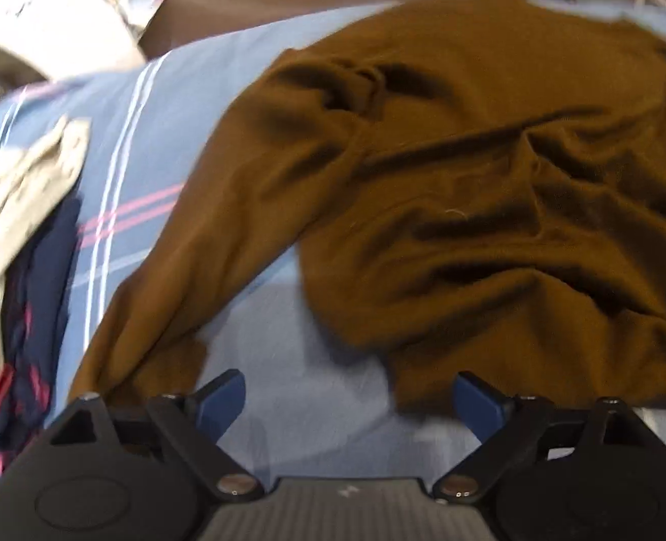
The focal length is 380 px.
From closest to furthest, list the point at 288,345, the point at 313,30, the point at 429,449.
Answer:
the point at 429,449 < the point at 288,345 < the point at 313,30

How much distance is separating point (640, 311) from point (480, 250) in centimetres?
9.0

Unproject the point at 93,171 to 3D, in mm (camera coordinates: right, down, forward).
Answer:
(-185, -77, 244)

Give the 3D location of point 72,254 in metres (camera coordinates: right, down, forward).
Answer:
(-0.176, -0.013, 0.213)

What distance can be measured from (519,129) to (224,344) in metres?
0.19

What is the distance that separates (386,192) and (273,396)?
11.2 centimetres

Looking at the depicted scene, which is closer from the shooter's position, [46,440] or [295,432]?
[46,440]

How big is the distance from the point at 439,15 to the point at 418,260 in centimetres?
21.4

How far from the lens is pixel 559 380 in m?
0.13

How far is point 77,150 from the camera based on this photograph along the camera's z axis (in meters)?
0.24

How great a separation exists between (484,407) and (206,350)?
12.7cm

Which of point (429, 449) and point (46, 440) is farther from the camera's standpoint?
point (429, 449)

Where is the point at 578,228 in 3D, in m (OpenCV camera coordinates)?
(0.124, -0.022, 0.163)

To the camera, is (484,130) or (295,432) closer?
(295,432)

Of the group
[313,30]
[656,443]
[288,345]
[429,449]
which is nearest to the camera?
[656,443]

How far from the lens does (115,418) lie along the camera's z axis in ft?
0.26

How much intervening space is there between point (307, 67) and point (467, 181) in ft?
0.37

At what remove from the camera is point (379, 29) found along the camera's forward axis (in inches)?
9.46

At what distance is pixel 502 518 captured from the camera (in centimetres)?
4.7

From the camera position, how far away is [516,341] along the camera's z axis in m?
0.15

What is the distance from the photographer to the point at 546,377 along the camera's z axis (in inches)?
5.37

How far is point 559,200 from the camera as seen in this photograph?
16.9 centimetres

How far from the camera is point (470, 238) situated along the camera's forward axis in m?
0.17
